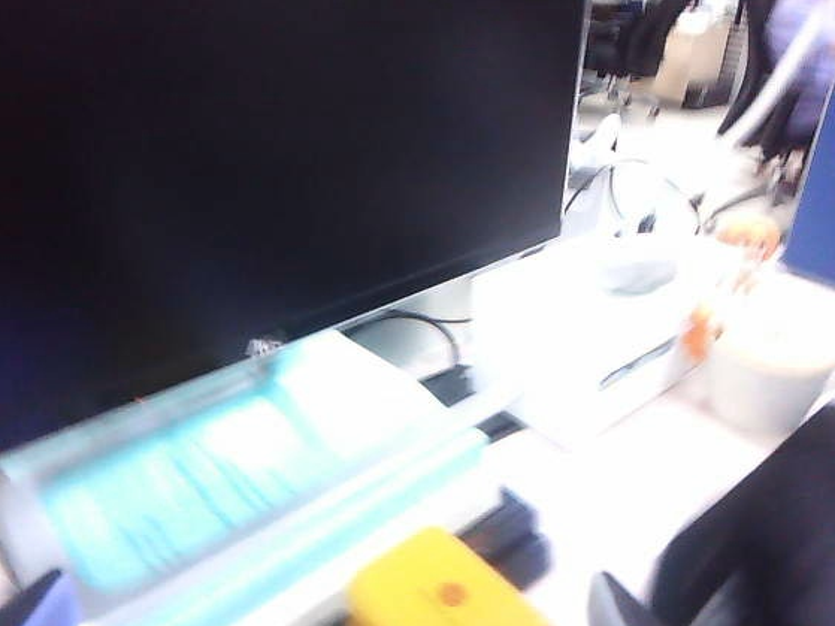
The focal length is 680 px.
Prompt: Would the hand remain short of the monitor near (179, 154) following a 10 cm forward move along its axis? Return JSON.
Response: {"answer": true}

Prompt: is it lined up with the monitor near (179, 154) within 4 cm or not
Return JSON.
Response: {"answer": false}

